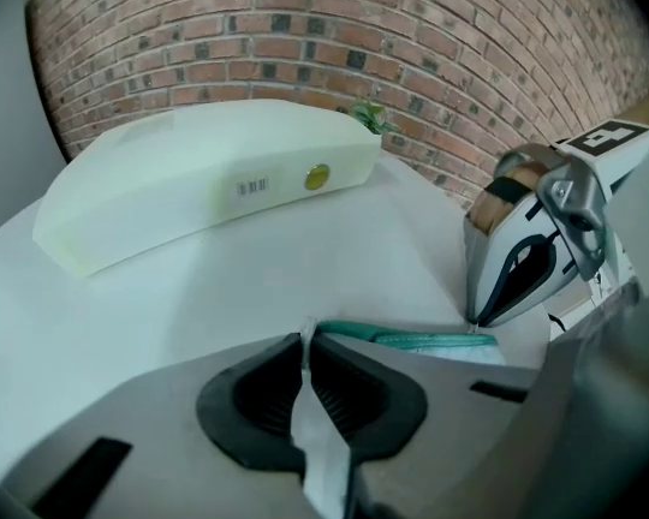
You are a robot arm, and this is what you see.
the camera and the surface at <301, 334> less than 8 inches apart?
Yes
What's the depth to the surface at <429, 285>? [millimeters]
160
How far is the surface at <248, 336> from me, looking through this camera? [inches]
4
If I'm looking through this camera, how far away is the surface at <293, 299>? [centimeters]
12
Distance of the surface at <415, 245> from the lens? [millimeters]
187
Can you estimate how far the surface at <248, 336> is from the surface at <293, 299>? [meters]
0.04
